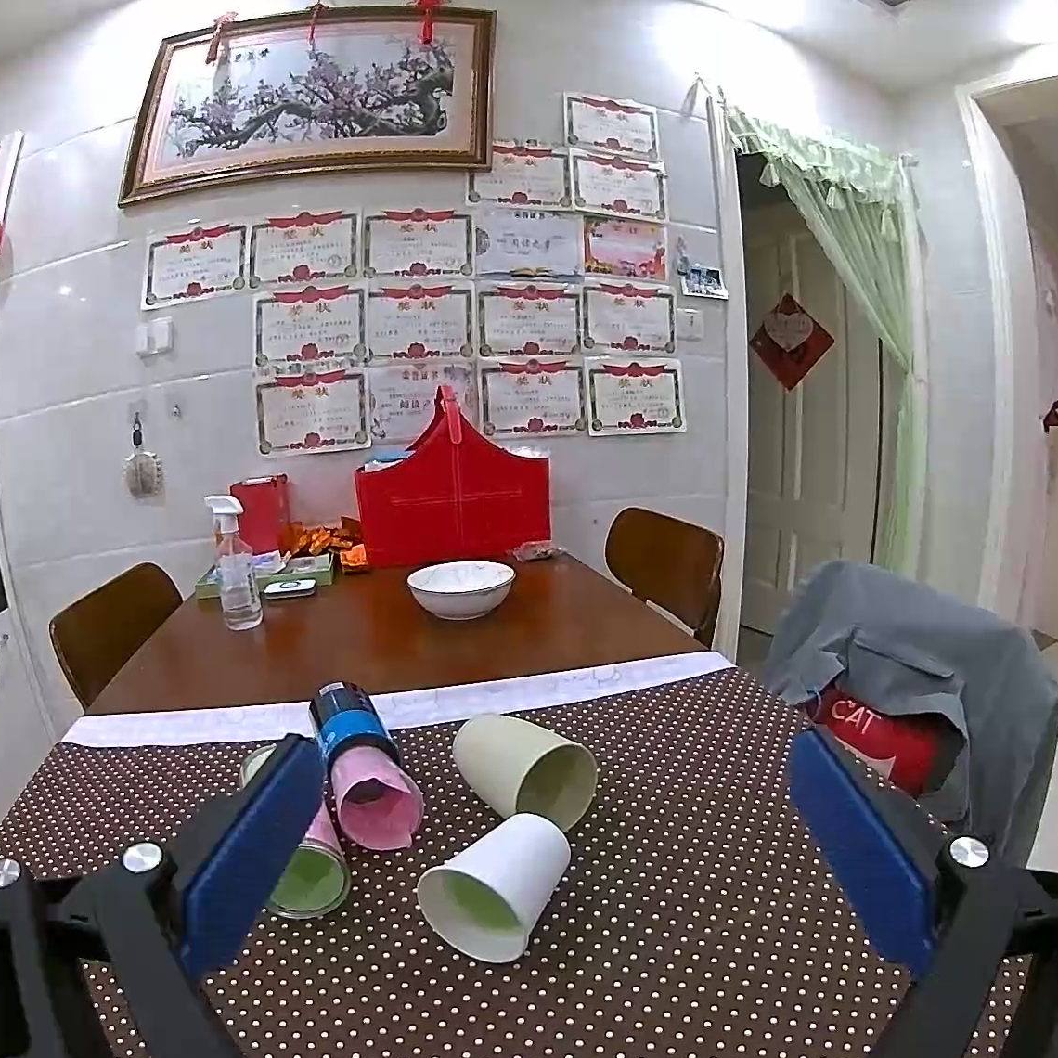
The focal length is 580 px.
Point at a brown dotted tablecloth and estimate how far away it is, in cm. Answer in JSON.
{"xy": [553, 1021], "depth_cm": 24.5}
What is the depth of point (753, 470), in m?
2.465
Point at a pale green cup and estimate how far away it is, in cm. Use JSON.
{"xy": [528, 770], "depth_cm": 37.6}
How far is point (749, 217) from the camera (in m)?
2.103
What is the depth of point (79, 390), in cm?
100.6
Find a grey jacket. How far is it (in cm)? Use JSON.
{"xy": [913, 677], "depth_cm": 64.0}
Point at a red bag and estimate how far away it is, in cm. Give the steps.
Location: (451, 501)
Endpoints: (354, 482), (549, 467)
Size in the image = √((549 - 354)² + (482 - 467)²) = 196 px
True size ≈ 41.6 cm
Depth = focal length · true size / size in the image = 580 · 41.6 / 196 = 123.1 cm
